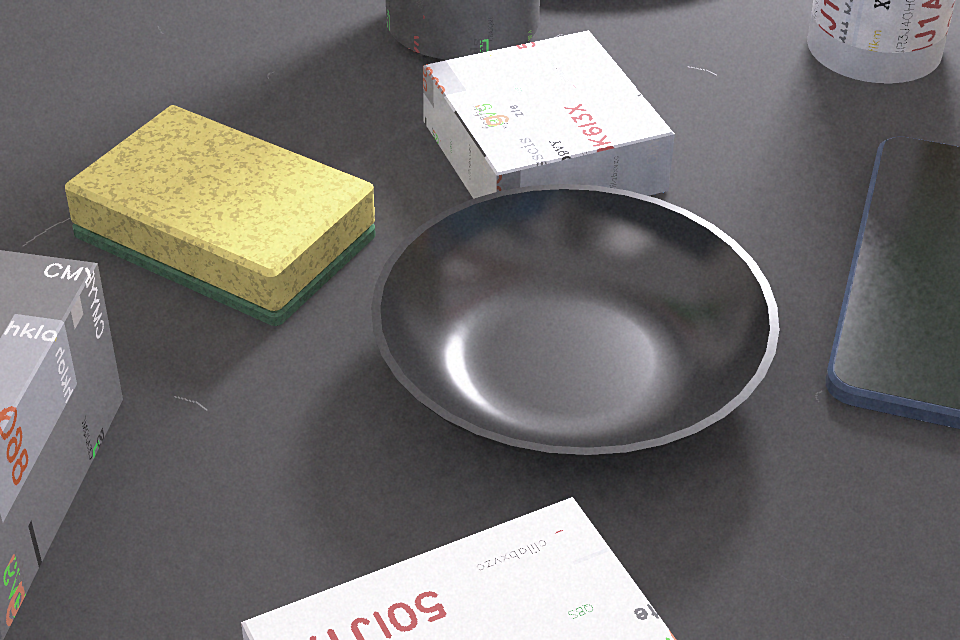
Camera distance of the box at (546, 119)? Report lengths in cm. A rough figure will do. 62 centimeters
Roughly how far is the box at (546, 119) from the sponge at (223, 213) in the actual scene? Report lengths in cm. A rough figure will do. 13 centimeters
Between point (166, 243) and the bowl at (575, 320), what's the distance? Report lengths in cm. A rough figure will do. 15 centimeters
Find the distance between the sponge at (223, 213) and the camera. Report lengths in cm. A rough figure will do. 58 centimeters
